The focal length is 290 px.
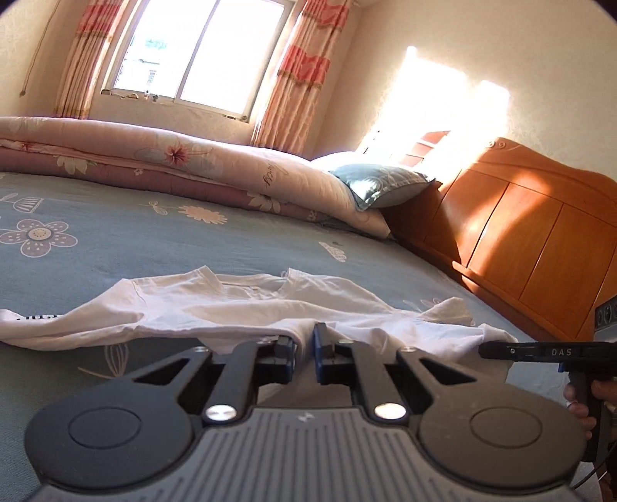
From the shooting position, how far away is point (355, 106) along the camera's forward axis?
6.954 feet

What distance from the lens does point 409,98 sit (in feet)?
5.14

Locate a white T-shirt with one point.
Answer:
(239, 305)

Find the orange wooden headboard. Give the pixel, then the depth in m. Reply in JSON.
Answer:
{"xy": [521, 232], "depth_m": 0.807}

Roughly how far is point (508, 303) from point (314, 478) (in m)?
1.01

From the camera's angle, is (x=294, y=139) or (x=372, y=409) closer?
(x=372, y=409)

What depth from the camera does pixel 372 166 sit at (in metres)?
1.23

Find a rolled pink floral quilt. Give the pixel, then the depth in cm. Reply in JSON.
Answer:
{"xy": [154, 162], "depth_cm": 81.3}

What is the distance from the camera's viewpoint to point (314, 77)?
2.19m

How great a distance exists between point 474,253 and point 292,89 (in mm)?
2071

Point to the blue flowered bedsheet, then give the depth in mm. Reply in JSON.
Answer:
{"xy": [116, 239], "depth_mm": 462}

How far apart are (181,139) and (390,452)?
3.297 ft

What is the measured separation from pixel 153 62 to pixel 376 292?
2.62 metres

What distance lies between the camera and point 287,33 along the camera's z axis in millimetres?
2048

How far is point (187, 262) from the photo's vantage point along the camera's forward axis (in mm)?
487

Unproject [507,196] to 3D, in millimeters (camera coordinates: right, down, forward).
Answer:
(782, -247, 892)

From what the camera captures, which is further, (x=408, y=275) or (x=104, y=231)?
(x=408, y=275)

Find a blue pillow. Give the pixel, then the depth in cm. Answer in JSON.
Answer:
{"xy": [382, 182], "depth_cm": 114.8}

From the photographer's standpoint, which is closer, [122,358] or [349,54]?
[122,358]

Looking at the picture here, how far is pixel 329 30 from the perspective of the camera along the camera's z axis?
6.641 feet

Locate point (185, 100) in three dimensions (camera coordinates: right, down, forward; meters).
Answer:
(-1.047, -1.396, 2.063)

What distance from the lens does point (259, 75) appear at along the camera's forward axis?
2236mm
